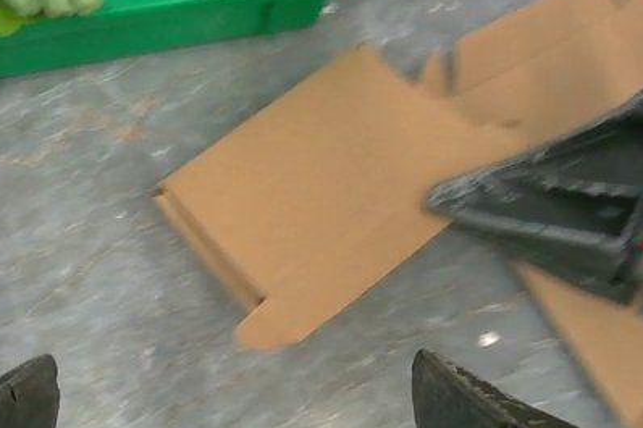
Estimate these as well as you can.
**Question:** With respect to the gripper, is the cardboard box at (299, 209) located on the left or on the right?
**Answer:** Right

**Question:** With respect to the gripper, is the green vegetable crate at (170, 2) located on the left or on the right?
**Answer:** Left

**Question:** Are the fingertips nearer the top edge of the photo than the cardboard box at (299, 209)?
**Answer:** No

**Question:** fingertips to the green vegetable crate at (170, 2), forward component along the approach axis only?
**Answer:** Around 19.7 centimetres

